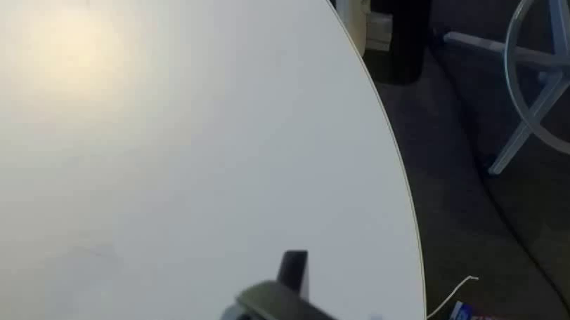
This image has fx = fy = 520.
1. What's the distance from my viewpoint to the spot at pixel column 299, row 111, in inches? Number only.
15.1
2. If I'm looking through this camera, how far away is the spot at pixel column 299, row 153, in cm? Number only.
38.4
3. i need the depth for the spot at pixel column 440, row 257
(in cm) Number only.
152.6
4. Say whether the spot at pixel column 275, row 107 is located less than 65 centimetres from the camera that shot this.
Yes.
